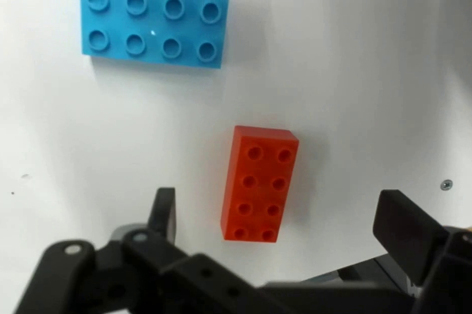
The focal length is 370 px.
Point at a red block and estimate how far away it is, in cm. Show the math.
Position in the image: (260, 187)
Edge pixels: (250, 242), (267, 128)
Size in the image = sqrt((267 - 250)^2 + (242 - 128)^2) = 115 px
Physical size: about 6.8 cm
Distance = focal length * physical size / size in the image = 370 * 6.8 / 115 = 21.9 cm
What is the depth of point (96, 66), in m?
0.197
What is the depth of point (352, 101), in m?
0.213
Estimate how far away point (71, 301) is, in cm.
8.8
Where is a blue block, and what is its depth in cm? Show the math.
Position in the image: (154, 30)
Edge pixels: (80, 33), (225, 33)
Size in the image = 225 - 80 = 145 px
Physical size: about 6.7 cm
Distance = focal length * physical size / size in the image = 370 * 6.7 / 145 = 17.1 cm
